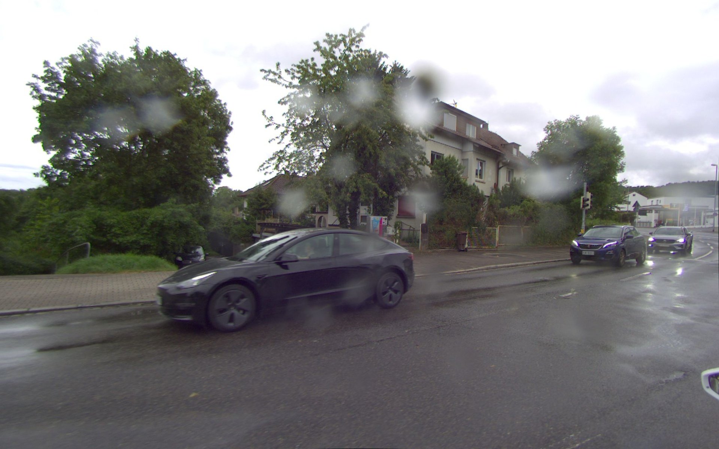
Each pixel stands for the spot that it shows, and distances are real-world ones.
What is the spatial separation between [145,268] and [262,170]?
9757 millimetres

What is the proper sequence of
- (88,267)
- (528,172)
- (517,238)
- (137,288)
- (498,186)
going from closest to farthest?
1. (137,288)
2. (88,267)
3. (517,238)
4. (528,172)
5. (498,186)

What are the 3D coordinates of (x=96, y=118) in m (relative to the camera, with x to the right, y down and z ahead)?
(-12.71, -5.00, 17.63)

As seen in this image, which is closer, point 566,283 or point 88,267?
point 566,283

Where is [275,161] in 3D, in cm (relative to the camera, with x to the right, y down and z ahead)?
(-449, -326, 1896)

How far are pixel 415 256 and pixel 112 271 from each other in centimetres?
796

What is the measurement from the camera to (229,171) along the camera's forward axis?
3925 centimetres

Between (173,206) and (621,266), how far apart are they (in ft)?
63.6

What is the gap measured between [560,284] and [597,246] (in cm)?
730

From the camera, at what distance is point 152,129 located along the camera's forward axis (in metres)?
18.7

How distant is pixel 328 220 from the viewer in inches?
1202

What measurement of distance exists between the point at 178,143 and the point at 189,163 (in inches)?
44.8

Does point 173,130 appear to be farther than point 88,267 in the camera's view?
Yes

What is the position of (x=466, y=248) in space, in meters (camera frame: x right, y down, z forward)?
(5.06, 1.01, 17.96)

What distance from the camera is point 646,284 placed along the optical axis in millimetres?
9392

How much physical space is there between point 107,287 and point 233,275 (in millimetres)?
4395

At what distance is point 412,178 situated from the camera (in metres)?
19.8

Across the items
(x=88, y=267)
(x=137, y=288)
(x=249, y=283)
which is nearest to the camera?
(x=249, y=283)

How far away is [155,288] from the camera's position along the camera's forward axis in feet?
26.2

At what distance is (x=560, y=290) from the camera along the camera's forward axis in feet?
27.4

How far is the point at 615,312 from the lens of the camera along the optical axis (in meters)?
6.49

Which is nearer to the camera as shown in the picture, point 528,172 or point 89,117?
point 89,117

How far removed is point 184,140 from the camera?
66.1 feet
